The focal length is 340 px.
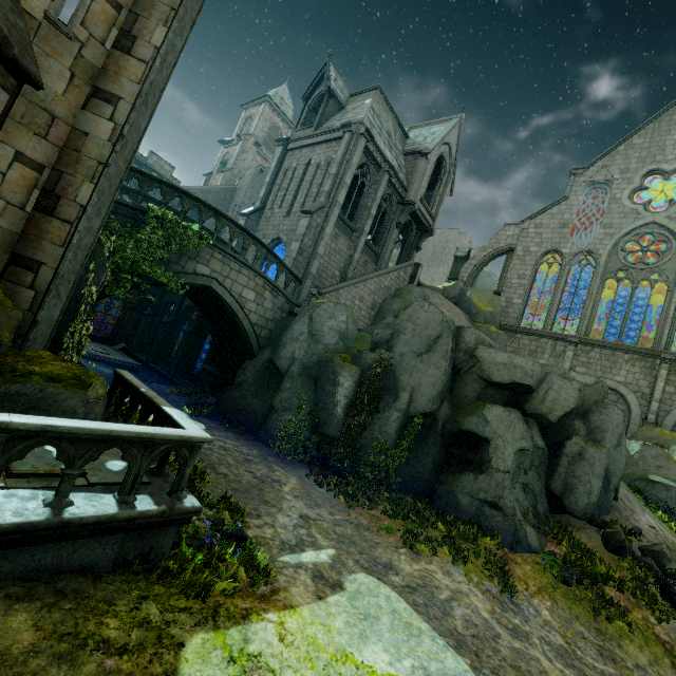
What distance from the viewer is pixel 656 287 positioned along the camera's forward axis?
1614 inches

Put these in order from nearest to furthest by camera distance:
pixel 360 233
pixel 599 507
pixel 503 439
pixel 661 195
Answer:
1. pixel 503 439
2. pixel 599 507
3. pixel 360 233
4. pixel 661 195

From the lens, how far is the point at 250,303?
47.4 ft

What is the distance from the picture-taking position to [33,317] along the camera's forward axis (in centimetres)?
633

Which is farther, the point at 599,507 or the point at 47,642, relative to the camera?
the point at 599,507

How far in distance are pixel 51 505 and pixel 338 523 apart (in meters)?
7.44

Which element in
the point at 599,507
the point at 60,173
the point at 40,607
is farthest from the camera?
the point at 599,507

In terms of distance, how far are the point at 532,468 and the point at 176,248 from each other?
15.3 meters

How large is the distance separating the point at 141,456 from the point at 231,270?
10191mm

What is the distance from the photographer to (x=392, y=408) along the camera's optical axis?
552 inches

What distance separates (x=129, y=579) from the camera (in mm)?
4215

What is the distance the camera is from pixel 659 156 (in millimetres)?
24828

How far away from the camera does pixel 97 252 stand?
7.71 meters

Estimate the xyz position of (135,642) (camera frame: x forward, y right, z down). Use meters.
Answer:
(3.49, -2.09, 3.15)

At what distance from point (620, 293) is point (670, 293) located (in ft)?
85.0

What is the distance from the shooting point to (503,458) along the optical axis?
11.9 m

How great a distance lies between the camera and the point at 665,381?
67.8 ft

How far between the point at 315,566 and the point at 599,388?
45.9 feet

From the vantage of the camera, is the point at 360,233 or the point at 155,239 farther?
the point at 360,233

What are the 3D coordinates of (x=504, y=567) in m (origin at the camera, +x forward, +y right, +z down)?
(9.11, 4.48, 6.19)

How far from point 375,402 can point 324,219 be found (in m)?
11.7

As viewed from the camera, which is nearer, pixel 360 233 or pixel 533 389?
pixel 533 389

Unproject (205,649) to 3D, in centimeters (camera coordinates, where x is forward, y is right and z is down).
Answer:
(384, -150, 353)
